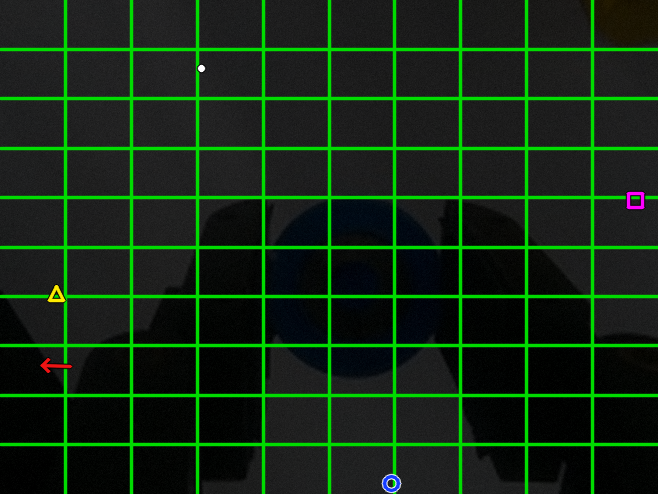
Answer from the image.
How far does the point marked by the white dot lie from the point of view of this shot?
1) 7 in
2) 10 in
2) 10 in
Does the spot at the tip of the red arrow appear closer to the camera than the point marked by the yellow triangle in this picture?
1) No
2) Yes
1) No
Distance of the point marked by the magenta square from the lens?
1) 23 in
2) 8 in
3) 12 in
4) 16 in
3) 12 in
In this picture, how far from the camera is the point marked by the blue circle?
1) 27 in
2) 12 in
2) 12 in
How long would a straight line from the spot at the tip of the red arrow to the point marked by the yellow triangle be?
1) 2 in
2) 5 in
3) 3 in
3) 3 in
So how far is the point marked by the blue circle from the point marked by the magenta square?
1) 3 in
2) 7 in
2) 7 in
